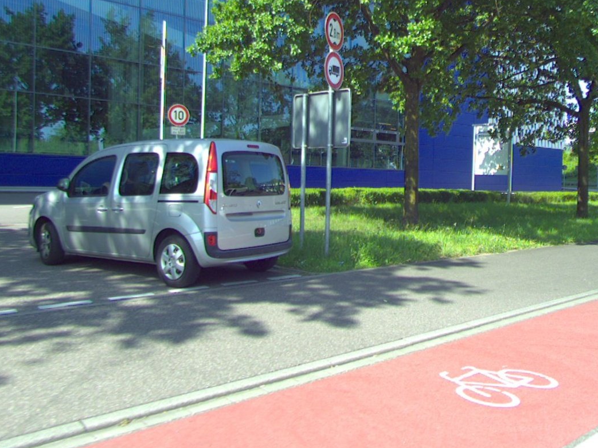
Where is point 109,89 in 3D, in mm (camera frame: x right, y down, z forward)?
(-15631, -10830, 47502)

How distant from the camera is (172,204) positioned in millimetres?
6926

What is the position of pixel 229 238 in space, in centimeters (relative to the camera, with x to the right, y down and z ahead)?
(-81, 16, 676)

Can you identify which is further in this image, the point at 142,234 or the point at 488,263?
the point at 488,263

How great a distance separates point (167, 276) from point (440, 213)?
15.3 meters

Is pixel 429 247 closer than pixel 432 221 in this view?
Yes

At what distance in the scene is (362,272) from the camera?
8.15 m

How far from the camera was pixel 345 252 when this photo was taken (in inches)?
344

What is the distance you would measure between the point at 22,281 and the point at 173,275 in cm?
191

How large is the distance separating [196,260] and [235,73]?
42.0 ft

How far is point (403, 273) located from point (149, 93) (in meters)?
43.1

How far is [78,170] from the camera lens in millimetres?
8137

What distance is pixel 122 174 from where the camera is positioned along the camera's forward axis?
24.7 ft

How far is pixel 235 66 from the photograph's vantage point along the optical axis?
18608 mm

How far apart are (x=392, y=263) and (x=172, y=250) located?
3.63m

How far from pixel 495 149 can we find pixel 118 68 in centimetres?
3191

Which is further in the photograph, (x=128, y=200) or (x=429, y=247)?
(x=429, y=247)

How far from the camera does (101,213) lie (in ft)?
25.2

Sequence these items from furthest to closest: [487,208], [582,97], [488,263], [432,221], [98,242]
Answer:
[487,208], [582,97], [432,221], [488,263], [98,242]

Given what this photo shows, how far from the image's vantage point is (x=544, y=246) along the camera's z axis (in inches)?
454

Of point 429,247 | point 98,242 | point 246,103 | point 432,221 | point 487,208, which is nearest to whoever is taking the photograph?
point 98,242

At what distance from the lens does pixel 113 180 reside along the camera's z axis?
24.9ft

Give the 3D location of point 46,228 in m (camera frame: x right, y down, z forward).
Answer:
(-3.67, 0.06, 8.56)
